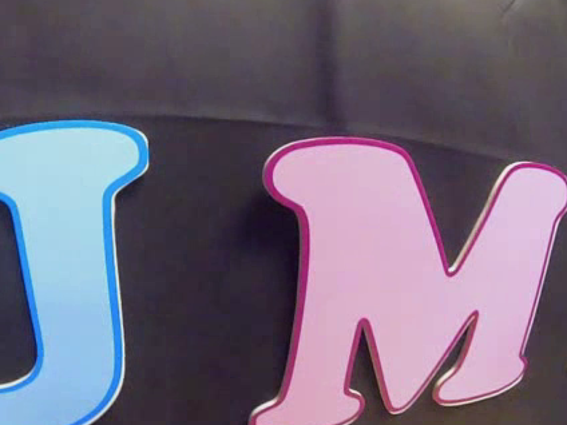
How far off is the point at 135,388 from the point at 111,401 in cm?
2.6

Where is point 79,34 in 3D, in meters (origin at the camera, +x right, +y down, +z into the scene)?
(-0.136, -0.157, 0.265)

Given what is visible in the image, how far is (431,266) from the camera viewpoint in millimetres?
374

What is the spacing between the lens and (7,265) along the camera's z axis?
26.5 cm

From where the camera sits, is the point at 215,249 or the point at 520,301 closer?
the point at 215,249

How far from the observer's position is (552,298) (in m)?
0.442

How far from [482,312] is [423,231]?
132 mm

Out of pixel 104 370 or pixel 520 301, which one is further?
pixel 520 301

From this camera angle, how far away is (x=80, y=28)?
26.4 cm

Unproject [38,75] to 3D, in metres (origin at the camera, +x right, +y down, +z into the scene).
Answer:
(-0.166, -0.122, 0.259)

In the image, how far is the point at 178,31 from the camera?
0.287 metres

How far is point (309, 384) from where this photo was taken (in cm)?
36.0

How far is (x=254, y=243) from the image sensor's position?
1.071 ft

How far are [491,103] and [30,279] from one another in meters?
0.442

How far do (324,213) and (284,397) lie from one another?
19.1 centimetres

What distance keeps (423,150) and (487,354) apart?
264 mm

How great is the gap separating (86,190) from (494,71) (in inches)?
15.43

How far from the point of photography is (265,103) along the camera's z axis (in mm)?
314

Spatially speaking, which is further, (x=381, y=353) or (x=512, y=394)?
(x=512, y=394)

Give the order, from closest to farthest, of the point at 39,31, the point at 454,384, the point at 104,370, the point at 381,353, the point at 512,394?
the point at 39,31 → the point at 104,370 → the point at 381,353 → the point at 454,384 → the point at 512,394

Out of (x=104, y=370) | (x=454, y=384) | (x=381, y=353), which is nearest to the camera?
(x=104, y=370)

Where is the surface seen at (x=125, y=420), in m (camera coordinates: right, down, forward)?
(-0.135, 0.207, 0.315)

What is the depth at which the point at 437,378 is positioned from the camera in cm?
40.8
